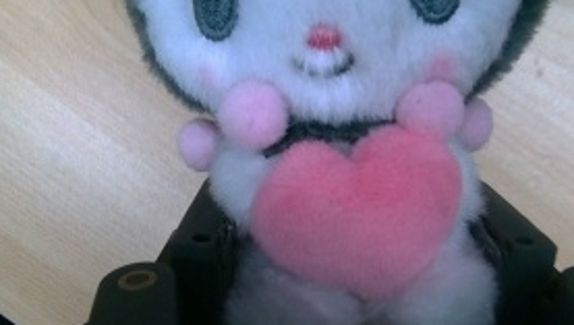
Say the depth of the small plush toy at column 332, row 137. Answer in a sentence. -> The picture puts the small plush toy at column 332, row 137 at a depth of 7.3 centimetres.
From the camera, how far is the surface at column 40, row 197? Answer in a sentence. -> Looking through the camera, the surface at column 40, row 197 is about 19.1 centimetres away.
Guess how far the surface at column 560, row 218 is from the lens. Answer in a sentence. -> From the viewpoint of this photo, the surface at column 560, row 218 is 17.6 centimetres away.
What depth would a depth sensor at the camera report for the surface at column 444, row 303? Answer in a sentence. -> In this image, the depth of the surface at column 444, row 303 is roughly 6.9 centimetres.
depth from camera for the surface at column 3, row 50
Answer in a sentence. -> In camera coordinates, the surface at column 3, row 50 has a depth of 18.9 centimetres.
Depth reading at the surface at column 73, row 270? Answer in a sentence. -> Seen from the camera, the surface at column 73, row 270 lies at a depth of 19.2 centimetres.
